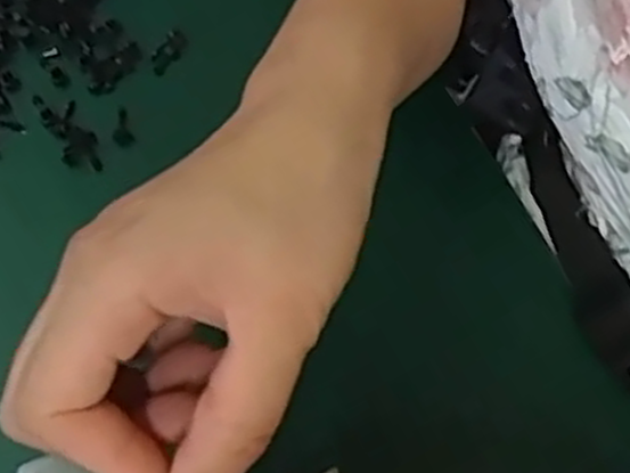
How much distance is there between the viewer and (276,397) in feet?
0.77

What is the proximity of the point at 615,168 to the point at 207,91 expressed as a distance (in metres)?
0.19

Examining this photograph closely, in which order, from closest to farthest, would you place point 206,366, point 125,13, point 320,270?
point 320,270 → point 206,366 → point 125,13

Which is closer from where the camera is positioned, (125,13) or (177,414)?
(177,414)

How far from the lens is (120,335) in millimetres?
221

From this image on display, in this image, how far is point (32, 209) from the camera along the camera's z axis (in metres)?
0.35

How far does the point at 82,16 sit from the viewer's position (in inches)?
14.76

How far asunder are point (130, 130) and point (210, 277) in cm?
15.2

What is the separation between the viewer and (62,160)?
0.35 metres

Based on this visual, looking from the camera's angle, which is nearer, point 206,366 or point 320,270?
point 320,270

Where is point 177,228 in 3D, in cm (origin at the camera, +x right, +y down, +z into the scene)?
(-3.3, -0.2, 22.1)

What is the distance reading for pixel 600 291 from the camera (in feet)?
1.03

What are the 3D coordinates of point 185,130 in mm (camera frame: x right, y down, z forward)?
(-52, -43, 363)

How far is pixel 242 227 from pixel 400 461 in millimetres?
133

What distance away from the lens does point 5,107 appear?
356 mm

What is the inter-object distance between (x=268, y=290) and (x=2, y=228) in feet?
0.52

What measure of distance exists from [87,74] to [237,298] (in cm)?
17.6

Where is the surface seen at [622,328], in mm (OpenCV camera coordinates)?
(102, 30, 311)

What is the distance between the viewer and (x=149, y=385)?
0.26m

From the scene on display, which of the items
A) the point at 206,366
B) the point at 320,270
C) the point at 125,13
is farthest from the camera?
the point at 125,13

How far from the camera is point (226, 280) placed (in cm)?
22.4

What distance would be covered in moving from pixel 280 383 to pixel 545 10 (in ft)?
0.38

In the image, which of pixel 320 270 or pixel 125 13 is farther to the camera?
pixel 125 13
